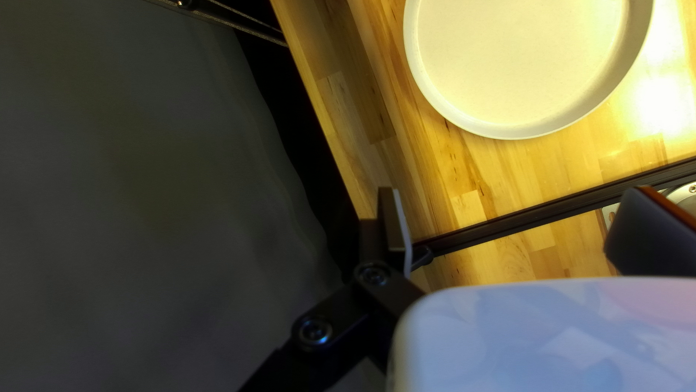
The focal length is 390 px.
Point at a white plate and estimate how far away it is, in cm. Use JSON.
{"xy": [520, 61], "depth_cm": 43.0}
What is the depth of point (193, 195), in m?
0.442
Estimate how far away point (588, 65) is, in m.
0.421
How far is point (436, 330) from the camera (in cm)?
7.1
